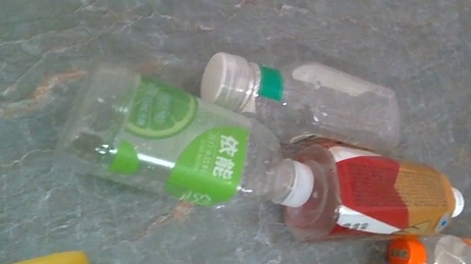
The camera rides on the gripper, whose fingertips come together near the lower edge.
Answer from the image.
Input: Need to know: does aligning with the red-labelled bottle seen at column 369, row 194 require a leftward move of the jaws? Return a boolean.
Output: false
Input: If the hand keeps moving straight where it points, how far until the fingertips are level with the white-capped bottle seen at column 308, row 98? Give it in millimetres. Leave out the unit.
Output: 200
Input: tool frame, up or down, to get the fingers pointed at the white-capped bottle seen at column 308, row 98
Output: down
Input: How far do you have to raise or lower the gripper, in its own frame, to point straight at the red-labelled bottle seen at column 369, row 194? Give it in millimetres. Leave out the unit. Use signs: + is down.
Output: 101
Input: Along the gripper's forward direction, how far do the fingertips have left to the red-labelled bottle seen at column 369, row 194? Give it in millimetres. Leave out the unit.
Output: 161
